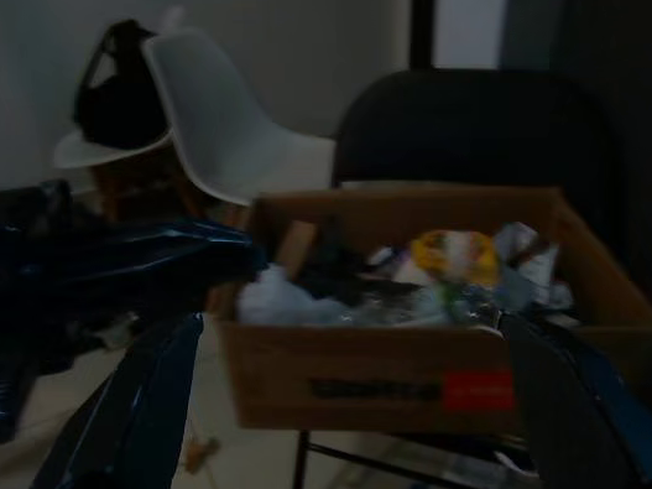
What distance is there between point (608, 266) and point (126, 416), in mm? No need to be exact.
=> 581 millimetres.
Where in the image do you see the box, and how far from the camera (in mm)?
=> (424, 372), 506 millimetres
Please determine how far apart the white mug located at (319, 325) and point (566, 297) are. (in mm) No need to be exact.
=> Not in the image.
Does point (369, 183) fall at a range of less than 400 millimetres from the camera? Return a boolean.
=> False
